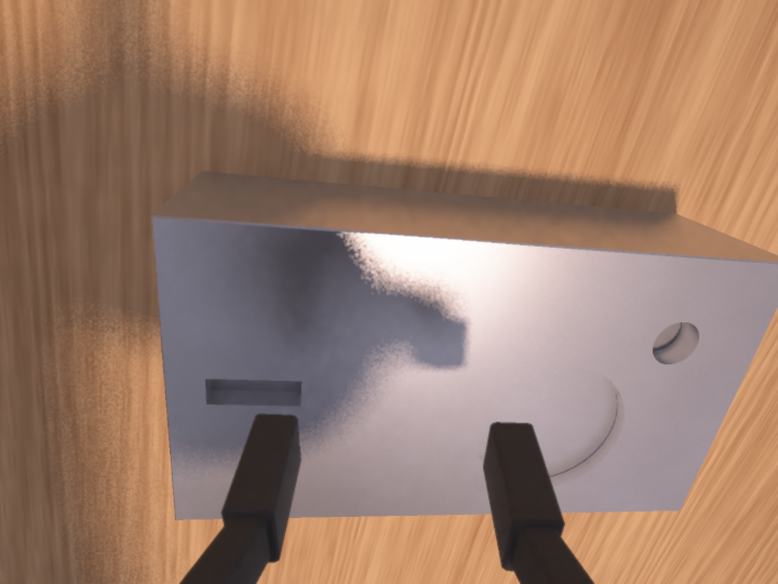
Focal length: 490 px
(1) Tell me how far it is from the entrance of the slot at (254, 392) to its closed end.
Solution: Approx. 0.7 centimetres
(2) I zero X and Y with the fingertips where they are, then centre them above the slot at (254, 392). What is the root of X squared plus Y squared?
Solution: Approx. 3.5 centimetres
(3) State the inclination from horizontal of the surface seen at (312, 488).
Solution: Approx. 0 deg
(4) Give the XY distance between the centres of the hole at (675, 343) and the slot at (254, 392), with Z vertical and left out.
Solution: Approx. 12.5 centimetres
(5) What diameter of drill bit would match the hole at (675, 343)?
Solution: Approx. 1.5 centimetres
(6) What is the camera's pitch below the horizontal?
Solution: Approx. 65 deg
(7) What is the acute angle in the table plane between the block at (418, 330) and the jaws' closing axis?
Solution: Approx. 5 deg
